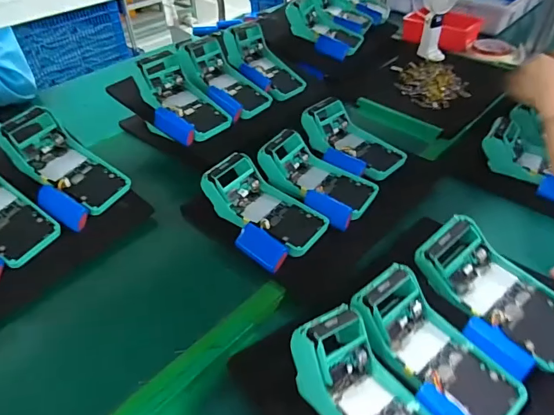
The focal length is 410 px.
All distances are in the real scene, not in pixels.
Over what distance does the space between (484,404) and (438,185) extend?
354 millimetres

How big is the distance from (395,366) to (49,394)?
1.282 feet

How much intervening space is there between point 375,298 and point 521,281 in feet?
0.59

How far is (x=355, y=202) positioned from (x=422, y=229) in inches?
3.70

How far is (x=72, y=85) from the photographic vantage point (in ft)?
3.23

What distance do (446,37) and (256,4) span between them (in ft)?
4.75

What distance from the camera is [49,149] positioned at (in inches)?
23.10

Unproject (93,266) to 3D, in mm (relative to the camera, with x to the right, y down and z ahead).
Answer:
(-245, 80, 552)

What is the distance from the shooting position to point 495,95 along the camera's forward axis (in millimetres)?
820

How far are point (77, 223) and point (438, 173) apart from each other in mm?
541

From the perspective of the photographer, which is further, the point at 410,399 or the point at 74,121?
the point at 74,121

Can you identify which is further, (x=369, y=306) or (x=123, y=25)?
(x=123, y=25)

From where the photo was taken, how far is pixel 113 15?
7.581 feet

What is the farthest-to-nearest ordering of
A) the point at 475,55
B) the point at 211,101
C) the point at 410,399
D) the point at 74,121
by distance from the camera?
the point at 475,55 > the point at 74,121 > the point at 211,101 > the point at 410,399

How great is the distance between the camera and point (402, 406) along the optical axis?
38.3 cm

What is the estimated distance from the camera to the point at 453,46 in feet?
3.30

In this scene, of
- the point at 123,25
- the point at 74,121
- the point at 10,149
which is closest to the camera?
the point at 10,149

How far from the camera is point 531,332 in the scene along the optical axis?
0.43 metres

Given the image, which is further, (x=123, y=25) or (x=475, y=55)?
(x=123, y=25)

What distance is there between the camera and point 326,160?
0.65m

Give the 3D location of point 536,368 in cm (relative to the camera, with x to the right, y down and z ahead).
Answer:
(25.7, 16.0, 40.9)

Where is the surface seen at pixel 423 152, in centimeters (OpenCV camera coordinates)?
(25.5, -9.5, 71.6)

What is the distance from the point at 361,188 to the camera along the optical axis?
0.60 metres
